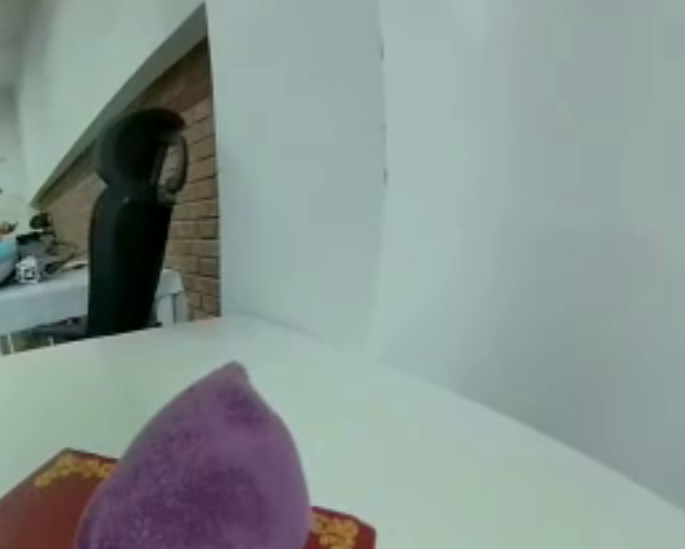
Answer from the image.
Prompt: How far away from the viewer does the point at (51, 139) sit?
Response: 231.8 cm

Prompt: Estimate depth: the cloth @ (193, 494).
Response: 8.4 cm

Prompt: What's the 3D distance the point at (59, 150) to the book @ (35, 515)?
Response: 275.0 cm

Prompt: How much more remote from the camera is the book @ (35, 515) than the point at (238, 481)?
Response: 2.2 cm

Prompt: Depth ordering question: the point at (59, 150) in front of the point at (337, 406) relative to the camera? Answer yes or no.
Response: no

